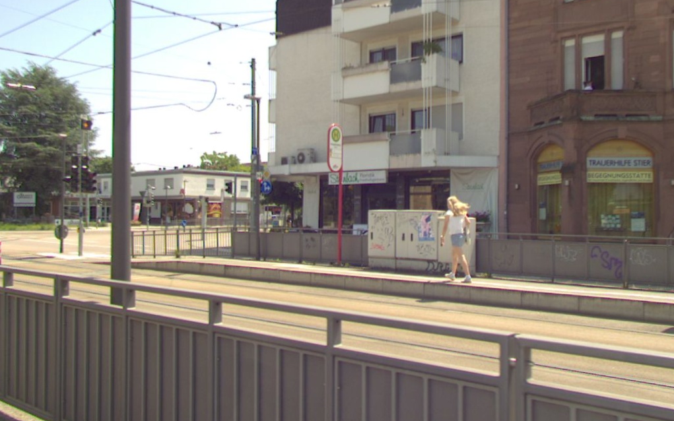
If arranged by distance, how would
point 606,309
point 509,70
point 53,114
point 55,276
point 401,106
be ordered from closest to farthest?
1. point 606,309
2. point 55,276
3. point 509,70
4. point 401,106
5. point 53,114

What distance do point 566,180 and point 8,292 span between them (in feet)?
55.6

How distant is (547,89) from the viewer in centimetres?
2362

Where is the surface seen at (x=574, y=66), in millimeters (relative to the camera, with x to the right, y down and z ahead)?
(8310, -4910, 23038)

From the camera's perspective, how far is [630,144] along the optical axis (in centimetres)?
2142

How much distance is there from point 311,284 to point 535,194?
1291 centimetres

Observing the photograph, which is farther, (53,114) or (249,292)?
(53,114)

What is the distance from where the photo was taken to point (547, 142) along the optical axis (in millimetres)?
23200

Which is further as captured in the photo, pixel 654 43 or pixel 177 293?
pixel 654 43

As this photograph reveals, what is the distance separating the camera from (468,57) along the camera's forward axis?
25683 mm

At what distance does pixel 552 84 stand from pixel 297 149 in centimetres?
1214

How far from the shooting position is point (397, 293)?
1246 cm

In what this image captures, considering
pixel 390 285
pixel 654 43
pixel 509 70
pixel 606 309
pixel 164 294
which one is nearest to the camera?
pixel 606 309

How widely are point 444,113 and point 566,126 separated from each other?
6.13m

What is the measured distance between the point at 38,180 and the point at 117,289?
6923 centimetres

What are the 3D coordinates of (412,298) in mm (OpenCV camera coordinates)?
(1335, 1509, 11686)

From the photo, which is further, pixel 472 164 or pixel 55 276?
pixel 472 164

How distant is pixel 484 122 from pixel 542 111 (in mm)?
2595

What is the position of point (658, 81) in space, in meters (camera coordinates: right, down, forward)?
(10.24, -4.00, 21.04)

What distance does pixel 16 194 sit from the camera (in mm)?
75297

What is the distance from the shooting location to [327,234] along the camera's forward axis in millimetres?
17398

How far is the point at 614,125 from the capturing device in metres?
21.2

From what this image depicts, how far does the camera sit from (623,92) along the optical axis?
21285 millimetres
